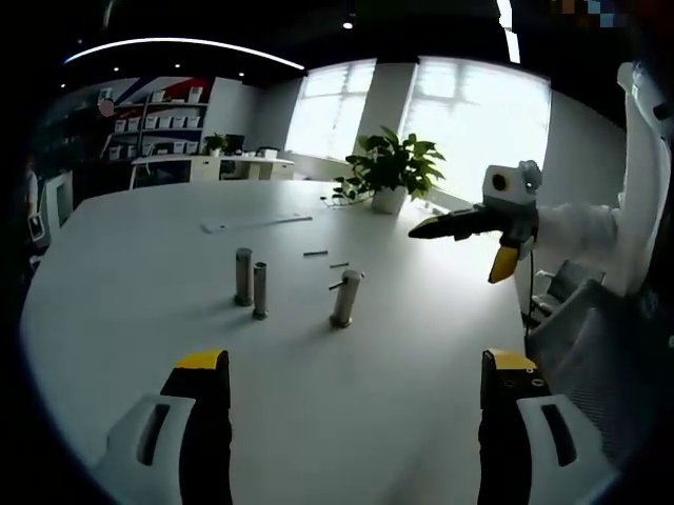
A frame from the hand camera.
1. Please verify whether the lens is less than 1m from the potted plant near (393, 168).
Yes.
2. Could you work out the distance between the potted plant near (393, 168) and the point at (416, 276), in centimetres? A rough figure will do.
~55cm.
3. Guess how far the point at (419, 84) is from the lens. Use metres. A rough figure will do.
~2.17m.
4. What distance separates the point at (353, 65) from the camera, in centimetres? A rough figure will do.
~277cm.
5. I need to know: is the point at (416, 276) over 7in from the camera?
Yes.
